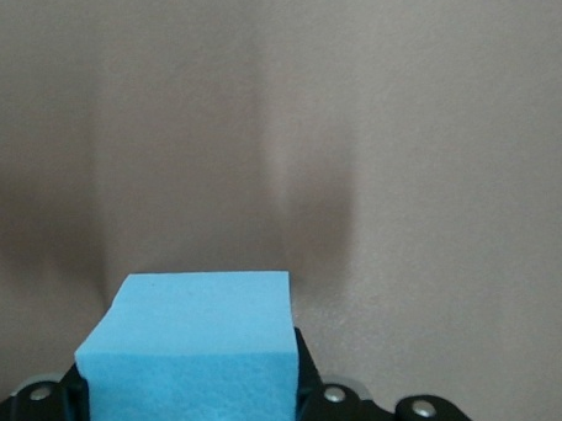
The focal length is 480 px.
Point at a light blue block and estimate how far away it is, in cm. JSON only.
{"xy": [186, 366], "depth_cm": 11.9}
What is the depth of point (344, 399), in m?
0.11
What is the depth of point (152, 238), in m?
0.17
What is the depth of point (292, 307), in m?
0.17
